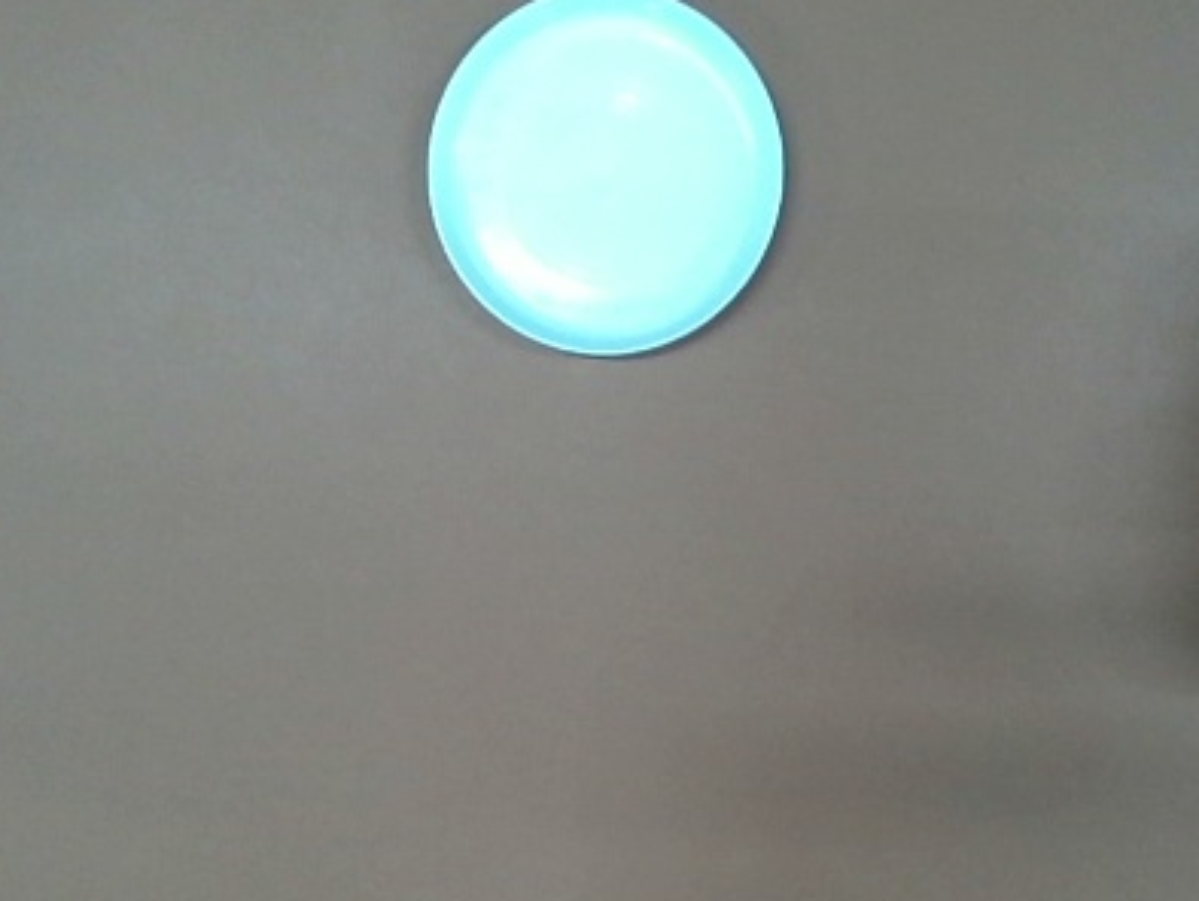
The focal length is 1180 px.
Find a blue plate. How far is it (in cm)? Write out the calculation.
Location: (610, 132)
Edge pixels: (430, 170), (783, 170)
Apparent size = 783 - 430 = 353 px
True size ≈ 18.4 cm
Depth = focal length * true size / apparent size = 1180 * 18.4 / 353 = 61.5 cm
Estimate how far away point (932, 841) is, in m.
0.68
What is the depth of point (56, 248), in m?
0.64
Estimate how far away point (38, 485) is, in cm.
66.4
